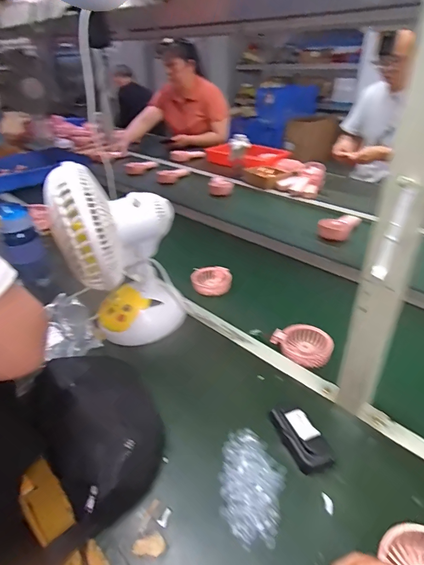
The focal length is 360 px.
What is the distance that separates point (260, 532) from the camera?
1.363 ft

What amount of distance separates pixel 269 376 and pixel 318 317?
0.691 meters

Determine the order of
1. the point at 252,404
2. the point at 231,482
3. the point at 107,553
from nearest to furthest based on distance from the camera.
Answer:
the point at 107,553 → the point at 231,482 → the point at 252,404

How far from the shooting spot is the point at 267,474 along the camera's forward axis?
0.466 metres

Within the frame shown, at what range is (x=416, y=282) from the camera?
3.843ft

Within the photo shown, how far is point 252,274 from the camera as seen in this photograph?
1.131m

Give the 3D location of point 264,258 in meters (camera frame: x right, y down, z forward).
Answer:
(0.163, -0.074, 1.126)

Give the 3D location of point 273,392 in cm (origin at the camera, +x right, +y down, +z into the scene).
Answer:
(9.9, 17.6, 58.2)

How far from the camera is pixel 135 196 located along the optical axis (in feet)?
1.961

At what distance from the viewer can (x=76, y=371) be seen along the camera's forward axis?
0.548 m

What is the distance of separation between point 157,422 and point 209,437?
0.080 m

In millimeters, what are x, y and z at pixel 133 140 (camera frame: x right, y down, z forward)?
(-448, -812, 2074)

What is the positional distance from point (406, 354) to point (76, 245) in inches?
20.36

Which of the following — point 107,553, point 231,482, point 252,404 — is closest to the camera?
point 107,553

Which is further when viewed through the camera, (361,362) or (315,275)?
(315,275)

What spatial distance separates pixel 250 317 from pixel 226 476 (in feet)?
2.446

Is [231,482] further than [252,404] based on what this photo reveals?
No

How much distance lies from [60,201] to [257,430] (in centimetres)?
44.4

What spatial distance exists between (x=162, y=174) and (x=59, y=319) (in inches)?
40.59

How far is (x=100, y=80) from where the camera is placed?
8.151 ft

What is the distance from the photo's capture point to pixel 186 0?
130.5 centimetres

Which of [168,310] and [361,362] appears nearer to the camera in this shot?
[361,362]

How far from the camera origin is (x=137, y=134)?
2.094 meters
